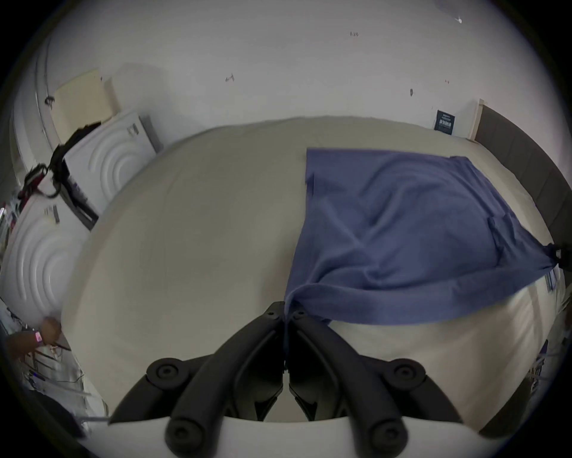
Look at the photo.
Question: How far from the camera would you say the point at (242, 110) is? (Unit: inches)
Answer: Roughly 29.4 inches.

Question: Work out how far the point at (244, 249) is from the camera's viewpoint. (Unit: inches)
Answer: Roughly 9.8 inches.

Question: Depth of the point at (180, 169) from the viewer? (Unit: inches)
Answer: Roughly 18.5 inches.

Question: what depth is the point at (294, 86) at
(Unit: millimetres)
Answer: Roughly 641 millimetres.

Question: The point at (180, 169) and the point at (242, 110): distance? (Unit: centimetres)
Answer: Roughly 53.5 centimetres.

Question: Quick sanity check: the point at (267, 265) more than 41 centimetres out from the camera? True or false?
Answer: False.

